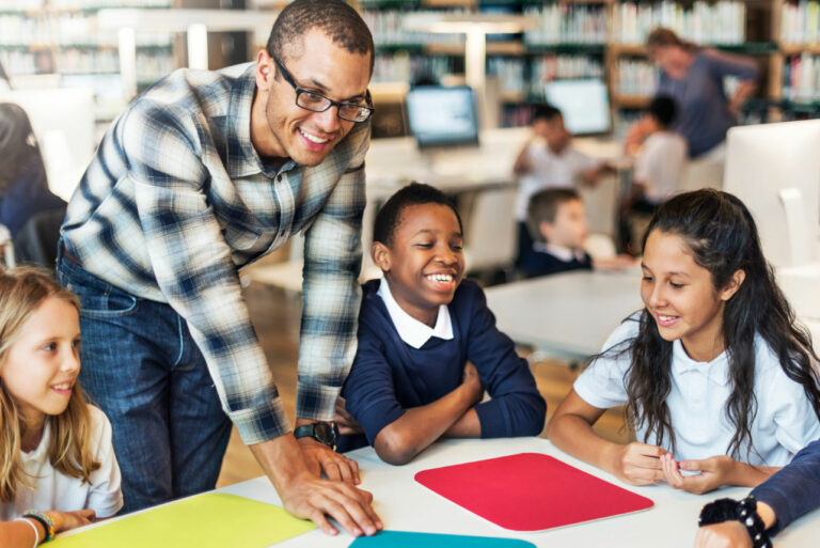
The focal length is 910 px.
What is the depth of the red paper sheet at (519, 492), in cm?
132.2
